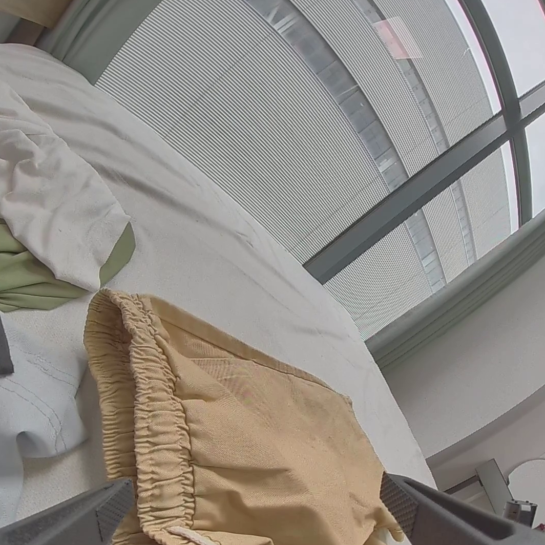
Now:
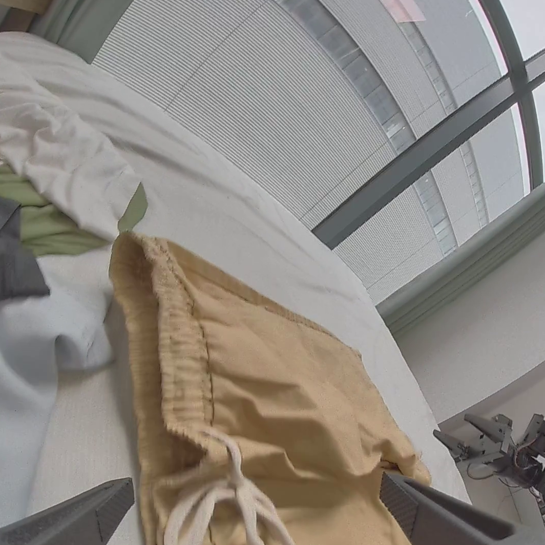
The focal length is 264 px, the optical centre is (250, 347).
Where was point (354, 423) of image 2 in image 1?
[345, 494]
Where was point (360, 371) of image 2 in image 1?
[351, 420]
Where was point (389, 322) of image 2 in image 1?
[378, 358]
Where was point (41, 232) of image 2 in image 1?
[12, 283]
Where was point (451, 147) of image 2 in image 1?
[442, 185]
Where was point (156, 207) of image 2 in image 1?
[144, 248]
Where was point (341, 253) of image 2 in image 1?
[332, 287]
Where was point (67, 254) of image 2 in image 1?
[41, 309]
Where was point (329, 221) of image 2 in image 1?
[321, 255]
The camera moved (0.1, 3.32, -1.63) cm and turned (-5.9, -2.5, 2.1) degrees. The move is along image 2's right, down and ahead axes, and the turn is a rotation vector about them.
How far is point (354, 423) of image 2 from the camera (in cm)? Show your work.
In image 1: (345, 494)
Lens distortion: too large to triangulate
Depth by eye ≈ 23.1 cm
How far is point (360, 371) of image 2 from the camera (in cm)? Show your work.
In image 1: (351, 420)
Lens distortion: too large to triangulate
Depth by eye ≈ 46.1 cm
